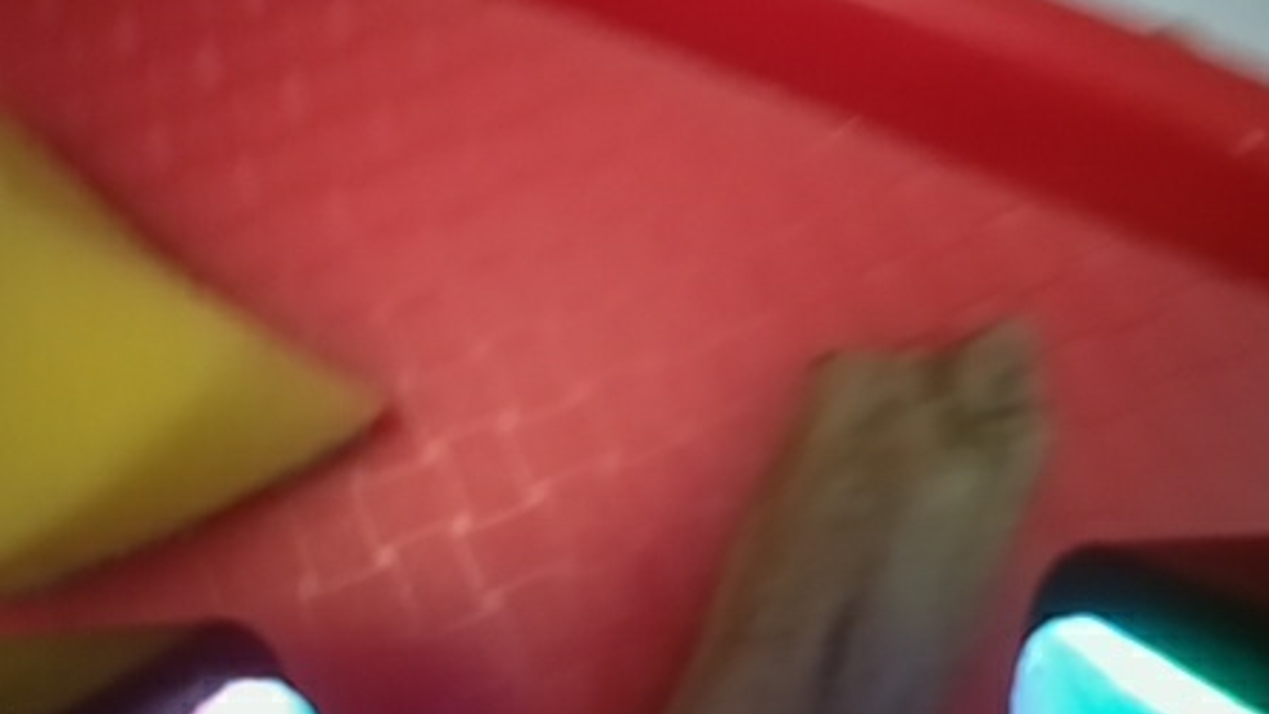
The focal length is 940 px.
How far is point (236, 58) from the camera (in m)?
0.109
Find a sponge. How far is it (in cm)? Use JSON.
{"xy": [18, 352], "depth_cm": 7.2}
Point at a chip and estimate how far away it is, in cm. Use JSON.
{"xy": [839, 650], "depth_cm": 8.2}
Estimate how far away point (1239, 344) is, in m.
0.108
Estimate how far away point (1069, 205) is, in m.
0.110
